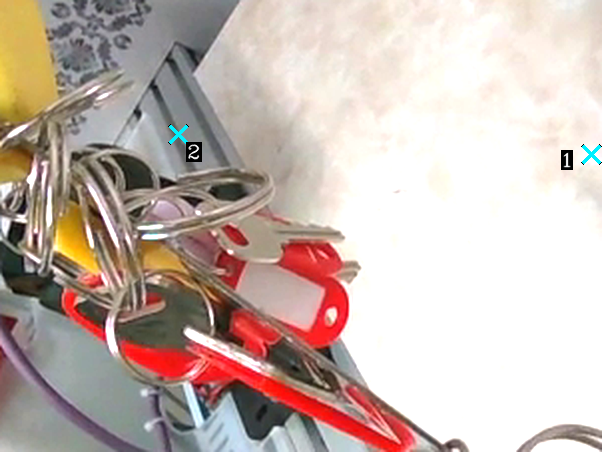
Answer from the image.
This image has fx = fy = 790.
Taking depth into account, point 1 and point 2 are 16.2 inches apart.
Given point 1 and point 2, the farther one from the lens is point 2.
